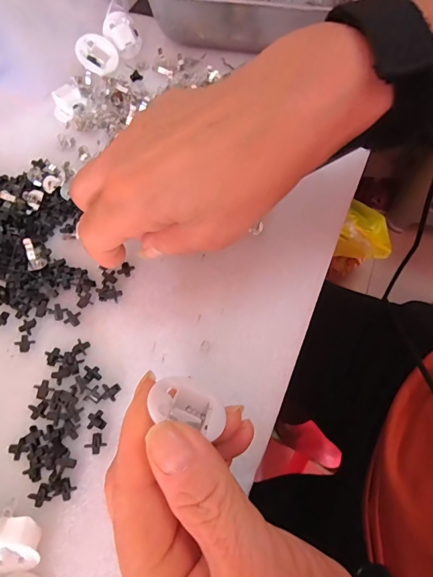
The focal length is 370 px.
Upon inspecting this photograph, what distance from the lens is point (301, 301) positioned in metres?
0.23

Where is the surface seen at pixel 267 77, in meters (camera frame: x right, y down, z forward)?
(0.020, -0.082, 0.148)

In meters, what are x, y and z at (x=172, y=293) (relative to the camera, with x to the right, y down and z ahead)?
(-0.028, 0.004, 0.236)

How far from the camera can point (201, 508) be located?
0.12m

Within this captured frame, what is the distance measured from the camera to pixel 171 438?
129 mm

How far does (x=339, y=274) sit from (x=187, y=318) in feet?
2.81

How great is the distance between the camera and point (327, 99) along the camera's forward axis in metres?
0.14

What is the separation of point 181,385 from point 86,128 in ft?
0.76

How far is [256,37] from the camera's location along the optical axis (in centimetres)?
31.3

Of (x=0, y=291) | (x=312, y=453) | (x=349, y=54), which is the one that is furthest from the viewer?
(x=312, y=453)

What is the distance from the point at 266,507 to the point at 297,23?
17.06 inches

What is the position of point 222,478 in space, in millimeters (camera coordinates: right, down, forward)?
(2, 64, 123)

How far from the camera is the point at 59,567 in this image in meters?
0.18

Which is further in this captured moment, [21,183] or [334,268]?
[334,268]

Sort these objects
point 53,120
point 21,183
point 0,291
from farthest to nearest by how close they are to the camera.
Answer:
point 53,120 → point 21,183 → point 0,291

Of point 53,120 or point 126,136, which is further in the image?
point 53,120

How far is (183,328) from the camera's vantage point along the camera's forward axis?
0.23 metres

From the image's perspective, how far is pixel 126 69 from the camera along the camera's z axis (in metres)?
0.32

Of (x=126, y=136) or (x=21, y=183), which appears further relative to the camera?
(x=21, y=183)

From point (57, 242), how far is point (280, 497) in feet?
1.09

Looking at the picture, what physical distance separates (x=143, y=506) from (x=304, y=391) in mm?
362

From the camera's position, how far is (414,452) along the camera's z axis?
0.896 feet

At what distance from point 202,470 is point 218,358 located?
94 millimetres
